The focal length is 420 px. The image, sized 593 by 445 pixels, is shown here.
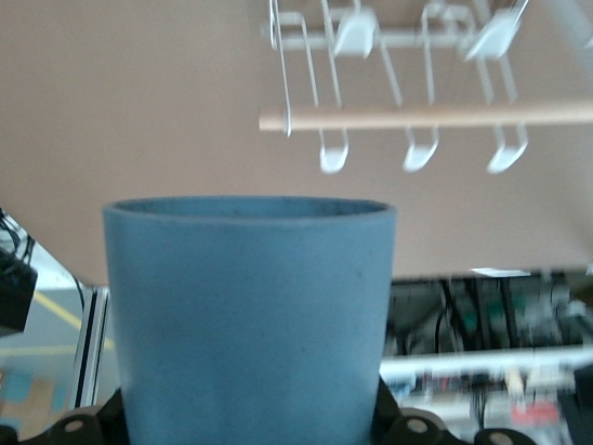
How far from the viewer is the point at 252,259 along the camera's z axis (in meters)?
0.086

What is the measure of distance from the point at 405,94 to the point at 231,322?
44.7cm

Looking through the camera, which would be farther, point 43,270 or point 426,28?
point 43,270

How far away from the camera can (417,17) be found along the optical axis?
15.70 inches

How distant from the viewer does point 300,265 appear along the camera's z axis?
89 millimetres

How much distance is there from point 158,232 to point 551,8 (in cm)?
45.8

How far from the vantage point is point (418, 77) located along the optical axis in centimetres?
46.1

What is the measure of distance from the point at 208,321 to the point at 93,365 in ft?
2.790

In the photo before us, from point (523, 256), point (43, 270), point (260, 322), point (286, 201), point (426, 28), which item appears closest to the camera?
point (260, 322)

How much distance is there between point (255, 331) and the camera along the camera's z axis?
0.090 metres

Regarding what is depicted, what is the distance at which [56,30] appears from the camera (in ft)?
1.241

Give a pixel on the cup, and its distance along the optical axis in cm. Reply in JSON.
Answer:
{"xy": [250, 338], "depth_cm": 9.0}

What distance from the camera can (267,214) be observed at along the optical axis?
149 millimetres

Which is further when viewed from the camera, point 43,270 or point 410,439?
point 43,270

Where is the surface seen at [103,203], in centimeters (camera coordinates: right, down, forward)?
(-28.8, -2.9, 61.6)

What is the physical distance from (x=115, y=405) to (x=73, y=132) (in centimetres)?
45.5

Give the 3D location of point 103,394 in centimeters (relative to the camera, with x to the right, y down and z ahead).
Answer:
(-37.3, 33.3, 78.5)

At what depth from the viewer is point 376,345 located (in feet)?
0.367
